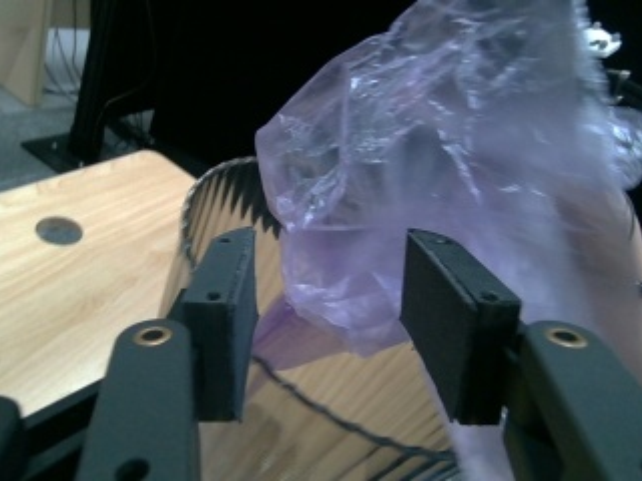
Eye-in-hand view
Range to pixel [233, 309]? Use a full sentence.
From the lens, pixel [233, 309] is about 3 inches away.
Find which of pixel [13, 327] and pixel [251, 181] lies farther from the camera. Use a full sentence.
Ranking pixel [13, 327] and pixel [251, 181] by depth, the farther comes out as pixel [13, 327].
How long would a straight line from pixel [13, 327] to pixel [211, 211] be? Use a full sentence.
Measured in 3D, the distance from pixel [13, 327] to pixel [211, 211] is 10 inches.
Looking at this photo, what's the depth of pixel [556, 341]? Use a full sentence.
The range from the camera to pixel [556, 341] is 3 inches.
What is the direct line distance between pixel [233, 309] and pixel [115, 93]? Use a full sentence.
The 3D distance between pixel [233, 309] and pixel [115, 93] comes to 68 inches.
